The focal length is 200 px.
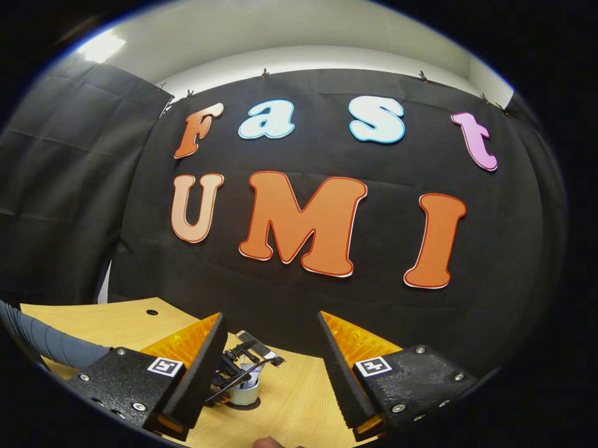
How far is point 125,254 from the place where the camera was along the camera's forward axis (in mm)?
655

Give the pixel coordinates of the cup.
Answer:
(245,392)

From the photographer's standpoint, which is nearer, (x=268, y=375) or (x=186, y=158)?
(x=268, y=375)

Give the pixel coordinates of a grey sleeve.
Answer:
(50,342)

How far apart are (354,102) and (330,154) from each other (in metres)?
0.24

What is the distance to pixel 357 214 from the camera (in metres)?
0.47

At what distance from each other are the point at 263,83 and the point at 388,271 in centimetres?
93.1

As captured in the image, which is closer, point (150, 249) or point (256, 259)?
point (256, 259)

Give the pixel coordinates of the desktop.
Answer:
(299, 398)

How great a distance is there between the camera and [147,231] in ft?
2.29

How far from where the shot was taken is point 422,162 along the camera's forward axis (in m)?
0.44

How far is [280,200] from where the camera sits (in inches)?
20.97

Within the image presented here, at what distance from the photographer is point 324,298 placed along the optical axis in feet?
1.63

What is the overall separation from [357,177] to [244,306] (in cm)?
55.1

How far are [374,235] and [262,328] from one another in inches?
18.52

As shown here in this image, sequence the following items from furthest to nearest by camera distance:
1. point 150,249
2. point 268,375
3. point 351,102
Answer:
point 150,249, point 351,102, point 268,375

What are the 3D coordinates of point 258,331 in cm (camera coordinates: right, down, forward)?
(-12.4, 40.7, 56.3)

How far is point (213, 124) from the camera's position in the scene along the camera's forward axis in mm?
686

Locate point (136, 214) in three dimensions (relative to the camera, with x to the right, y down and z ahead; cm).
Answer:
(-72.9, -5.7, 68.0)

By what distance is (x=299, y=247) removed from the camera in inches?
20.09
